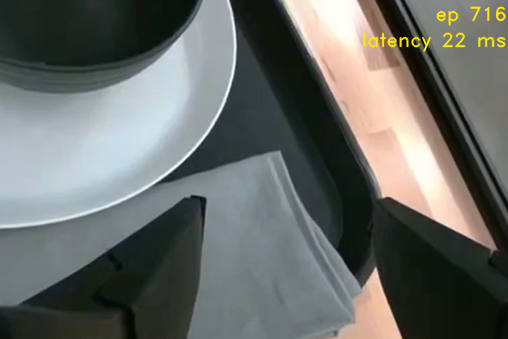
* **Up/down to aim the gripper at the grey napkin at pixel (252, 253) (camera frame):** down
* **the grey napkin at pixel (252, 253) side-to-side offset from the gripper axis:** left 13mm
